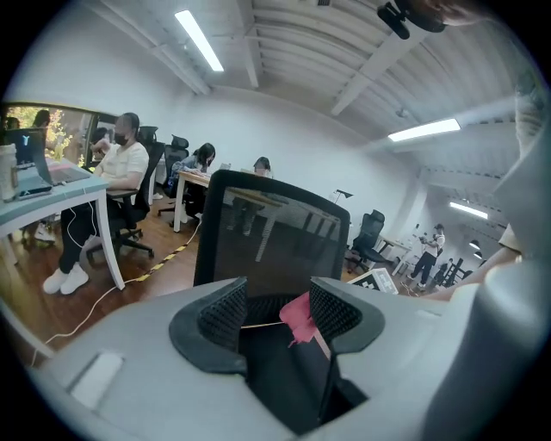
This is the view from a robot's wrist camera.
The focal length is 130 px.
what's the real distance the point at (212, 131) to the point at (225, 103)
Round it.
I'd say 2 ft.
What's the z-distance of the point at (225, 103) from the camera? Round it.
Maybe 7 ft.
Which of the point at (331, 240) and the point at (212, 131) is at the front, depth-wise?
The closer one is the point at (331, 240).
